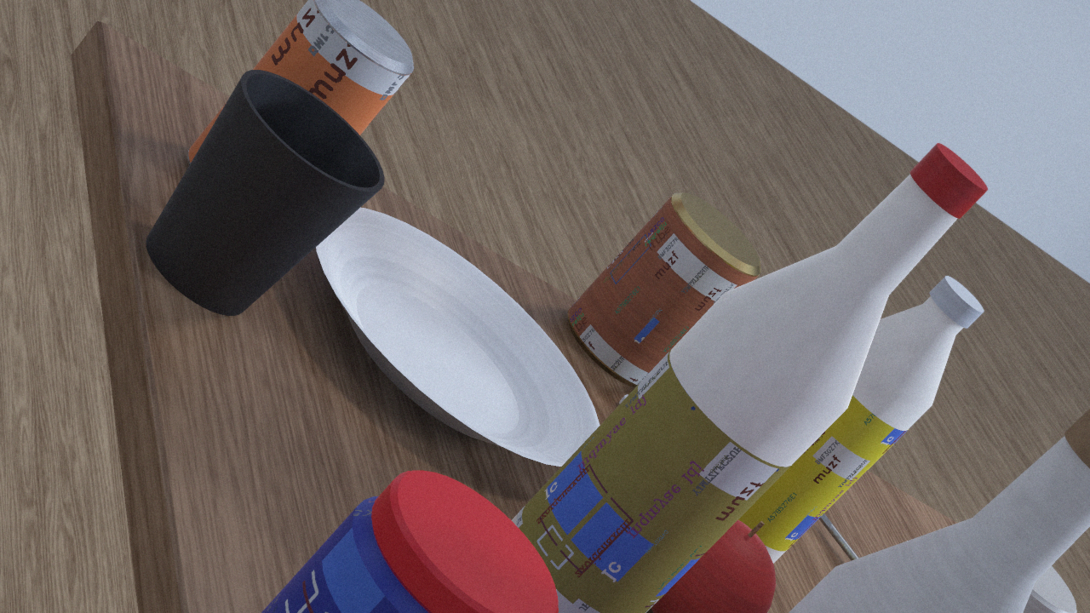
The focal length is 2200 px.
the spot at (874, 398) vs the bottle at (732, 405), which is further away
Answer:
the spot at (874, 398)
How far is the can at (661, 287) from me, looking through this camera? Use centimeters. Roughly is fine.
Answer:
136 cm
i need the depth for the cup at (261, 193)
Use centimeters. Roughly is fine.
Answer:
104 cm
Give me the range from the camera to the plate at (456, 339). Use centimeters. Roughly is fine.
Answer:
125 cm
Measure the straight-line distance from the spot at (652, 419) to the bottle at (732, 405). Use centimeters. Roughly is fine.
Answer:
4 cm
